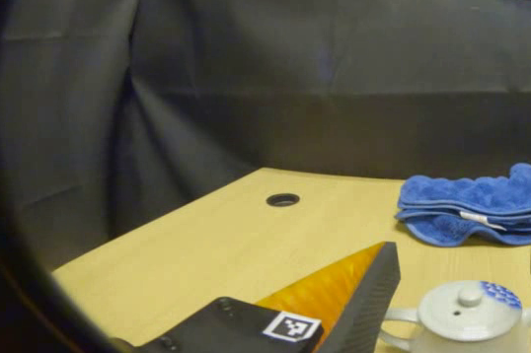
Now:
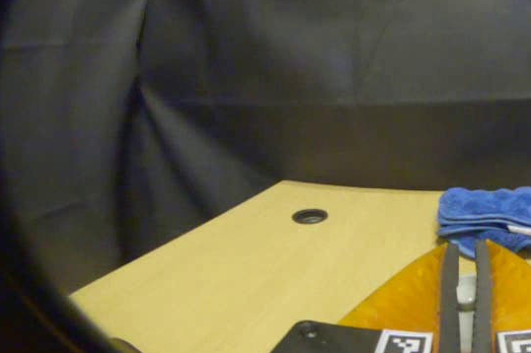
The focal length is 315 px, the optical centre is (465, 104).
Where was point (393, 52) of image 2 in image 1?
[365, 46]
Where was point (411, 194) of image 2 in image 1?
[381, 182]
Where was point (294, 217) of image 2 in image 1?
[268, 200]
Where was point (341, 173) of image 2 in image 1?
[316, 161]
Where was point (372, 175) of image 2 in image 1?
[344, 163]
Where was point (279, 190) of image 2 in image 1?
[258, 176]
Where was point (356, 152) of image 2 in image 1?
[330, 141]
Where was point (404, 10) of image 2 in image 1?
[376, 6]
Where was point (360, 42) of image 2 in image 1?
[335, 37]
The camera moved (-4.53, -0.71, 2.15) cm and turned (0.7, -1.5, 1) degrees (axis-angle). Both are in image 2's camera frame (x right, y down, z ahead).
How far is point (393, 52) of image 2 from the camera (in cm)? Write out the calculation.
Same point in image 1: (365, 46)
Lens distortion: too large to triangulate
Depth ~ 52.9 cm
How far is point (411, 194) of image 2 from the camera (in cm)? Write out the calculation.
Same point in image 1: (381, 182)
Lens distortion: too large to triangulate
Depth ~ 55.7 cm
